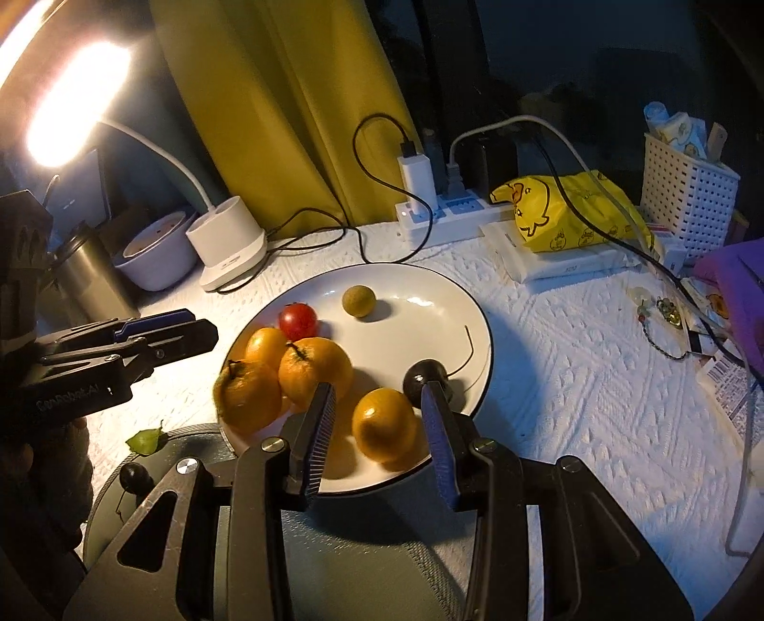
Which of the leaf or the power strip could be slid left, as the camera sees it, without getting any closer to the other?
Answer: the leaf
After the wrist spins the camera half a turn around its viewing axis, where would the leaf be relative to the red tomato at 299,321: right or left?
Answer: right
Which half of the picture (right or left) would you mask so that the part of the yellow bag at 568,215 disappears?
Answer: right
Scanning the photo bottom row first and moving up, which gets encountered later, the leaf or the power strip?
Answer: the power strip
Wiping the photo from its left edge toward its right edge, which gets reached sooner, the power strip or the red tomato at 299,321?
Answer: the red tomato
In standard image coordinates, where y grows downward, which of the red tomato at 299,321 or the leaf has the larger y value?
Answer: the leaf
